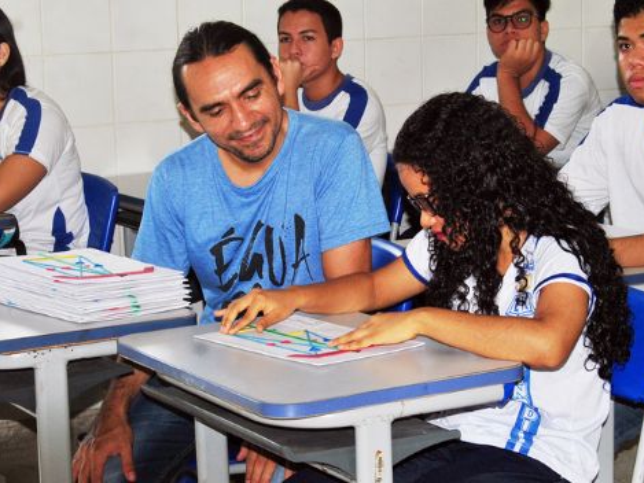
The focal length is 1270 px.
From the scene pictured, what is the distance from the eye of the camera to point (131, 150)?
429 centimetres

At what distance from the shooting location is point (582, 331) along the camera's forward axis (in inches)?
77.6

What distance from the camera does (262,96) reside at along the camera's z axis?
2473 mm

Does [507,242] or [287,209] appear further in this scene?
[287,209]

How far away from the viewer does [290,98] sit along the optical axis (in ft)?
14.1

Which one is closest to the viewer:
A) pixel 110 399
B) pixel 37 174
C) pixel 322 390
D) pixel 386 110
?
pixel 322 390

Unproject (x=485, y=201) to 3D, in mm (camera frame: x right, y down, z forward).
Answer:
(257, -64, 2010)

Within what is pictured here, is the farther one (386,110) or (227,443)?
(386,110)

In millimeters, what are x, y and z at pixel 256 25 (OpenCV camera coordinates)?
(-230, -753, 4430)

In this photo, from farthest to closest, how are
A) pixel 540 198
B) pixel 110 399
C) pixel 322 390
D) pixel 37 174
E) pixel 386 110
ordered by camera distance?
pixel 386 110 > pixel 37 174 > pixel 110 399 > pixel 540 198 > pixel 322 390

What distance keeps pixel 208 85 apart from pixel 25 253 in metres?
1.22

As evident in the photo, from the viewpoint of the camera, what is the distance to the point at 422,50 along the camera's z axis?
4.71 meters

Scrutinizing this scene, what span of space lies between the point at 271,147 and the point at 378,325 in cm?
72

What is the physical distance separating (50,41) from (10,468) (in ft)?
4.47

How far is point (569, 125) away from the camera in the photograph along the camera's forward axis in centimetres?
443

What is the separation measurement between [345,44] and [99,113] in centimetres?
95

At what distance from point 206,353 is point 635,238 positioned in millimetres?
1121

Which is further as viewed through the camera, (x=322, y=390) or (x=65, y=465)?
(x=65, y=465)

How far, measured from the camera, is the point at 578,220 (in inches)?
79.9

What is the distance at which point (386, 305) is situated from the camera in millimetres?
2327

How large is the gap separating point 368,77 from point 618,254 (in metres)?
2.20

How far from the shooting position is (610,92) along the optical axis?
4.97 meters

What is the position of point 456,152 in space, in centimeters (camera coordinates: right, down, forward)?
(21, -14, 201)
